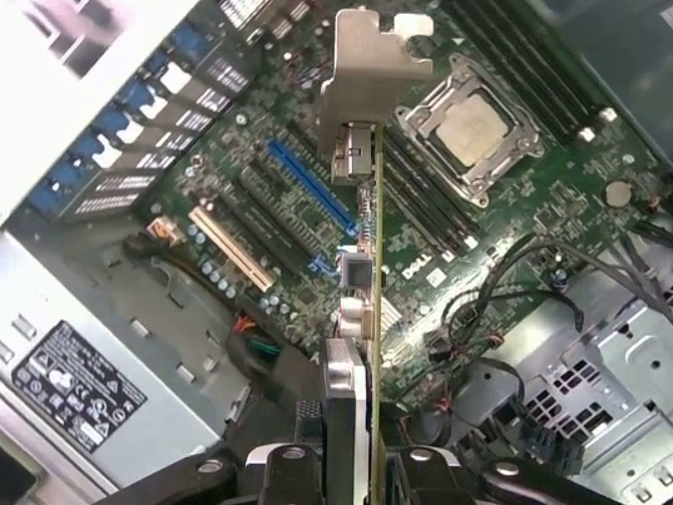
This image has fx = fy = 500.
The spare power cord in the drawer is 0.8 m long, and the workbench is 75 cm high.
Give me the direct distance from the spot at pixel (638, 49) to the processor socket near (474, 124). [m]
~0.11m

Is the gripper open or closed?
It is closed on the edge of a circuit card.

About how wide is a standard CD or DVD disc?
About 12 cm

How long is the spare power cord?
0.8 m

What's the distance to the motherboard near (514, 232) from the camera position? [m]
~0.39m

What's the as-the-crow-flies distance from the spot at pixel (410, 431) to the motherboard near (514, 232)? [m]
~0.19m

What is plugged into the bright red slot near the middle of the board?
The bright slot near the middle of the board is blue, not red.

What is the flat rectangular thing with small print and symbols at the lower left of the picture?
A black label

